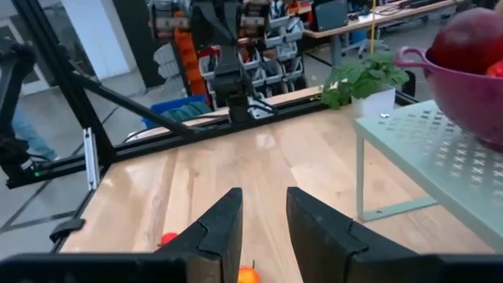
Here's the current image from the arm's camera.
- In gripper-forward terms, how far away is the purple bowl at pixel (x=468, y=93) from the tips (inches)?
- Around 3.2 inches to go.
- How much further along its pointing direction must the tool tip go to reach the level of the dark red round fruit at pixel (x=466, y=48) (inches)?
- About 4.6 inches along the axis.
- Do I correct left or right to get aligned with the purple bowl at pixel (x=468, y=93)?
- Pretty sure it's right.
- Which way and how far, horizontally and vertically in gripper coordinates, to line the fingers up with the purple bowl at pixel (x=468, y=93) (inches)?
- The in-plane displacement from the gripper axis to the purple bowl at pixel (x=468, y=93) amounts to 5.5 inches right and 1.2 inches up.
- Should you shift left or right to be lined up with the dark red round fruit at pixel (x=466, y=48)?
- Confirmed: right.
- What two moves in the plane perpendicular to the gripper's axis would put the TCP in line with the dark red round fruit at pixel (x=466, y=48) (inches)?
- The gripper should go 6.3 inches right and 2.3 inches up.
